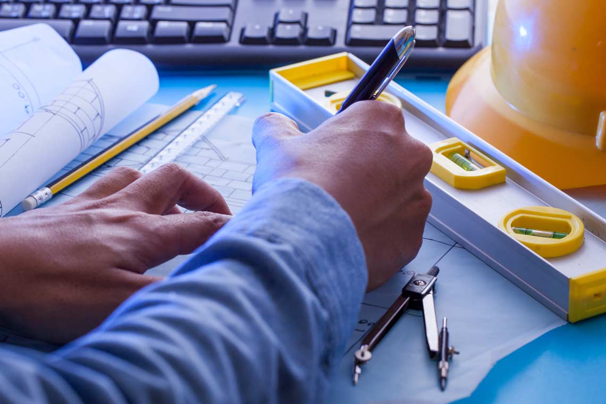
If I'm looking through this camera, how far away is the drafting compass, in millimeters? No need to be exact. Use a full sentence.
Looking through the camera, the drafting compass is about 534 mm away.

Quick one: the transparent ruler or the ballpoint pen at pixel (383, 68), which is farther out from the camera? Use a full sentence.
From the camera's viewpoint, the farther of the ballpoint pen at pixel (383, 68) and the transparent ruler is the transparent ruler.

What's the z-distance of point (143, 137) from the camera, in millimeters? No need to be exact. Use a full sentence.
Relative to the camera, point (143, 137) sits at a depth of 722 mm.

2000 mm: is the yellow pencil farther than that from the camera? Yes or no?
no

